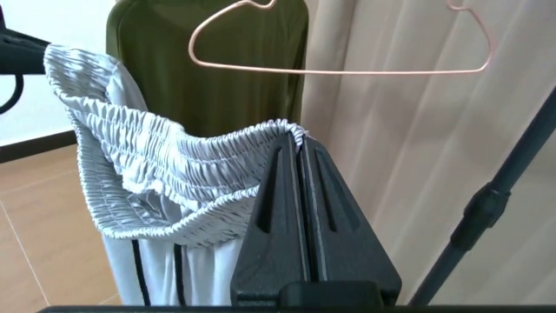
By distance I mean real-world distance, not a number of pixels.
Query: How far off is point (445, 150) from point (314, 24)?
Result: 42.7cm
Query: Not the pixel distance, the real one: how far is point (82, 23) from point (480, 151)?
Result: 167.3cm
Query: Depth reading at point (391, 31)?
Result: 59.2cm
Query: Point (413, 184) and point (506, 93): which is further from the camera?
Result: point (413, 184)
